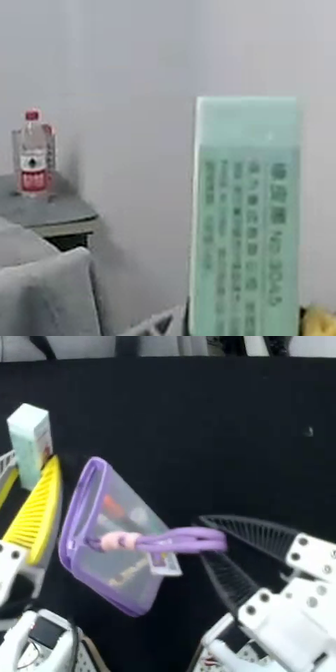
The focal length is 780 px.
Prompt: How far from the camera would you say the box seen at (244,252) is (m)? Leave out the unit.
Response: 0.14

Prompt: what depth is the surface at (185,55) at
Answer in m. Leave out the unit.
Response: 1.90

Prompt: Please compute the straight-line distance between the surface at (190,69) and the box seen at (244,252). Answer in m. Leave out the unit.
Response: 1.78

